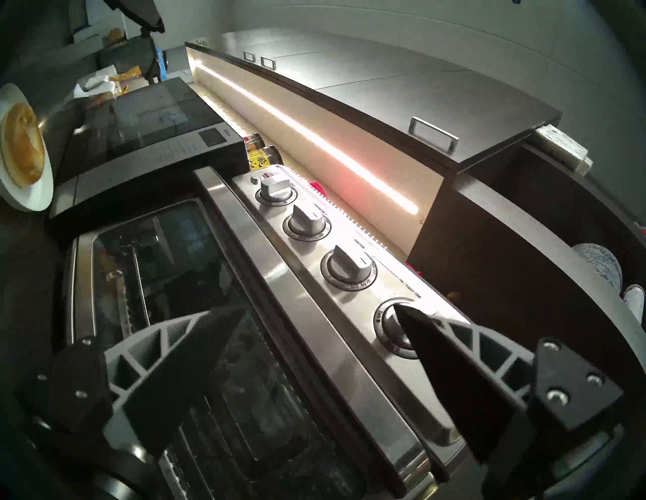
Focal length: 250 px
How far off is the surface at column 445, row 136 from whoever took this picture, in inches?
Looks like 17.5 inches.
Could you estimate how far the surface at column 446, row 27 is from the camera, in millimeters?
Roughly 1448 millimeters.
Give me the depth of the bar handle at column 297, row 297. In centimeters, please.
14.8 centimeters, roughly.
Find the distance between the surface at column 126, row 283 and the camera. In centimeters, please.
Depth: 23.4 centimeters.
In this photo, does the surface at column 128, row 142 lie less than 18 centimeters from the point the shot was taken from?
nope
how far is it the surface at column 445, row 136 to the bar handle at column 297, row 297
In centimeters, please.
I get 45.9 centimeters.
